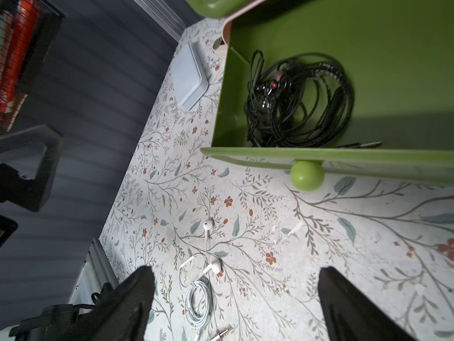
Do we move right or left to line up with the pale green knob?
right
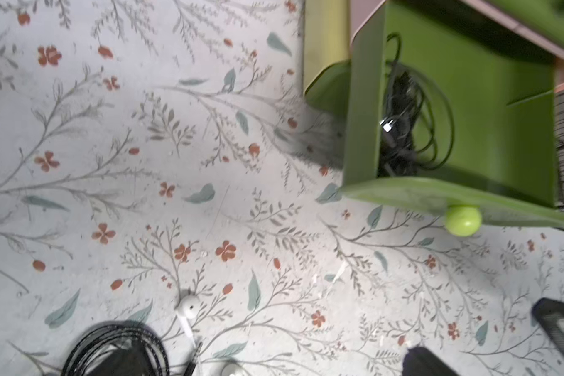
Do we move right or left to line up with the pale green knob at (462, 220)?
right
